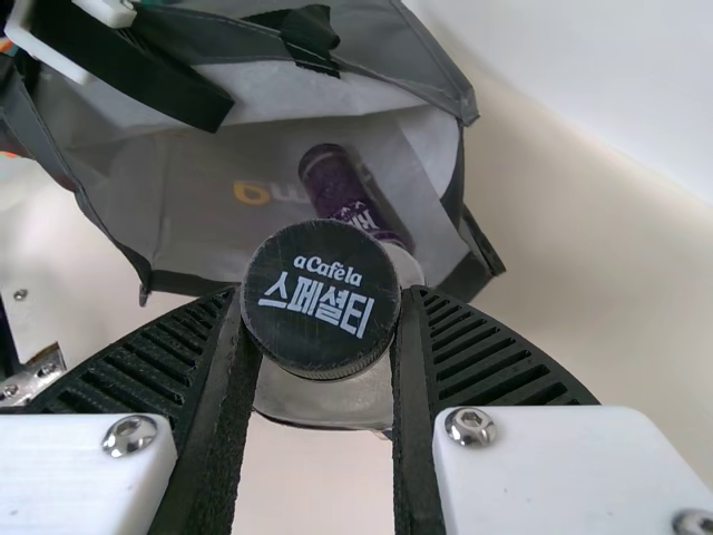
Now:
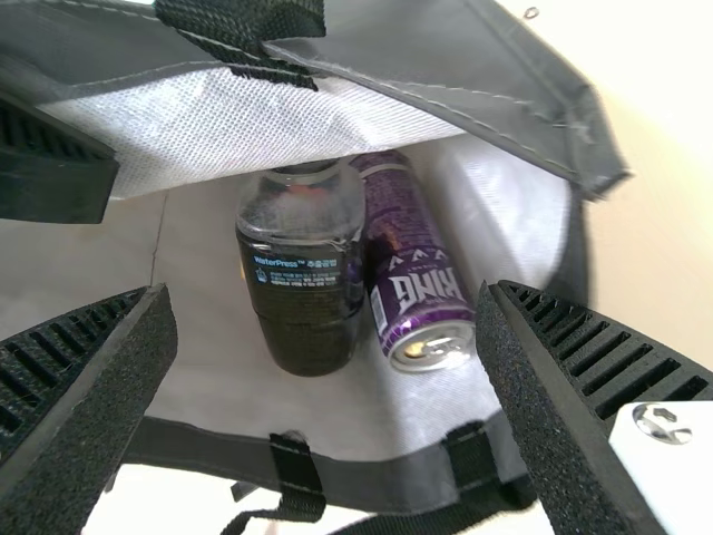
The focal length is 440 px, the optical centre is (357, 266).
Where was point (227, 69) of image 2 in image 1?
[294, 62]
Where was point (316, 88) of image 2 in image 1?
[339, 77]
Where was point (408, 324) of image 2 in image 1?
hidden
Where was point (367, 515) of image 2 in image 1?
hidden
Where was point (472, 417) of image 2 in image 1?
hidden
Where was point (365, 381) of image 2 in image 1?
hidden
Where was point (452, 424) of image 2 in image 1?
hidden
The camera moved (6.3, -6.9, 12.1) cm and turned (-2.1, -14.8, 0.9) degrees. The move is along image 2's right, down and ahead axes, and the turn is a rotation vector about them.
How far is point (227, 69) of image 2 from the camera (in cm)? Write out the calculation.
Match in image 1: (294, 62)
Lens distortion: small
Corrected for the turn = (294, 62) rotated by (2.1, 14.8, -0.9) degrees = (405, 43)
Shift in x = 405 − 227 = 178 px
Pixels from centre = 405 − 357 = 48 px
Depth = (focal length × move right − pixels from centre × move ahead) / shift = (440 × 6.3 − 48 × 12.1) / 178 = (2772 − 580.8) / 178 = 2191.2 / 178 = 12.3 cm
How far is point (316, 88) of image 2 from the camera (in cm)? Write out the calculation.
Match in image 1: (339, 77)
Lens distortion: small
Corrected for the turn = (339, 77) rotated by (2.1, 14.8, -0.9) degrees = (452, 52)
Shift in x = 452 − 316 = 136 px
Pixels from centre = 452 − 357 = 95 px
Depth = (focal length × move right − pixels from centre × move ahead) / shift = (440 × 6.3 − 95 × 12.1) / 136 = (2772 − 1149.5) / 136 = 1622.5 / 136 = 11.9 cm
